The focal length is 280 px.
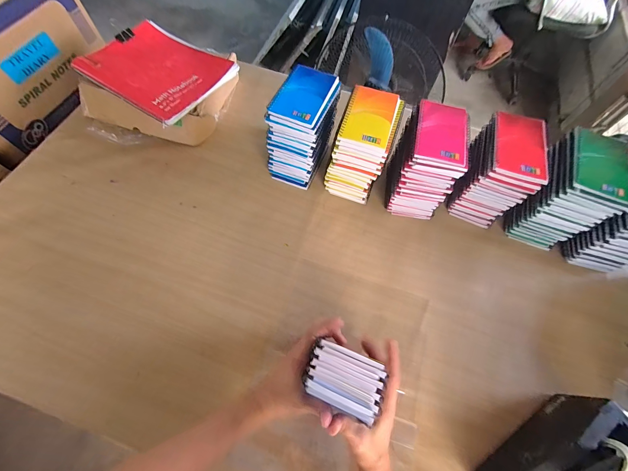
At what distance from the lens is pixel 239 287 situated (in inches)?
19.96

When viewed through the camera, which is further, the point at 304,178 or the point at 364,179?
the point at 304,178

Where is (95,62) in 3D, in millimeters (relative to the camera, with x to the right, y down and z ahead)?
(-483, -384, 618)

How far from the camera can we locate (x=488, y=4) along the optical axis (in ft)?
6.572

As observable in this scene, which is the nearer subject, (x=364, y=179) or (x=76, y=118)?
(x=364, y=179)

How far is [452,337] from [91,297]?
632 mm

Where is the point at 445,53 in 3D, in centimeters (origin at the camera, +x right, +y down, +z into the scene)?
(85.5, -119.0, 181.9)

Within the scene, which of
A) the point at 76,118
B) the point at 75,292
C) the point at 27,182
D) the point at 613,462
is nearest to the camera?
the point at 613,462

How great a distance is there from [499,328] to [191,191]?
65.3 centimetres

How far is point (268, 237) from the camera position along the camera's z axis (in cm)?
55.0

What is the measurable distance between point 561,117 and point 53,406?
302.8cm

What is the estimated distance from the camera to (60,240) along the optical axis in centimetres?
51.9

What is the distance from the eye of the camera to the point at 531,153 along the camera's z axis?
0.456 metres

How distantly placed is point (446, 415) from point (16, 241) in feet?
2.620

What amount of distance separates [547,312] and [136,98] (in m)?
0.921

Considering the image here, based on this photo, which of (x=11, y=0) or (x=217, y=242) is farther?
(x=11, y=0)

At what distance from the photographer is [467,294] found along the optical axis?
0.526 m

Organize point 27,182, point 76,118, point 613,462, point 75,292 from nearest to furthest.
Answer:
point 613,462, point 75,292, point 27,182, point 76,118

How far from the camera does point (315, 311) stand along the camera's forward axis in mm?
484

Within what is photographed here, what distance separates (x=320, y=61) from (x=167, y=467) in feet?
8.036

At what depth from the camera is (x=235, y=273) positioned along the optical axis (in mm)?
517

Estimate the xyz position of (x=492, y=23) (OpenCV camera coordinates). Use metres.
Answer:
(1.335, -1.582, 2.083)

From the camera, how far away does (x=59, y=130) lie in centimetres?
65.3
